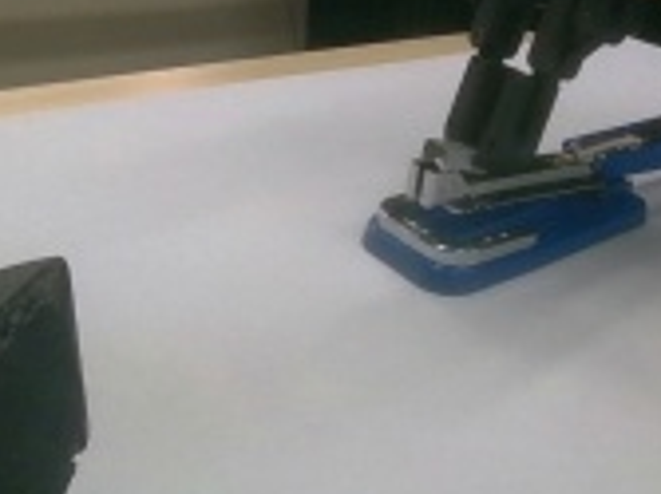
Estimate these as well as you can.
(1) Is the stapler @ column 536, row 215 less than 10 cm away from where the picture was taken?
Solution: no
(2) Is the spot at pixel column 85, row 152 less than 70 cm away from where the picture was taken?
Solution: yes
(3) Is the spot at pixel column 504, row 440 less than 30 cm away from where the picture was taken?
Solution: yes
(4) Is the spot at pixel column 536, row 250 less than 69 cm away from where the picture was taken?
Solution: yes
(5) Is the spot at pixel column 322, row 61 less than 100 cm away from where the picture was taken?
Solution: yes
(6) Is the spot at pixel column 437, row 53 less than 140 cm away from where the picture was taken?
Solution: yes
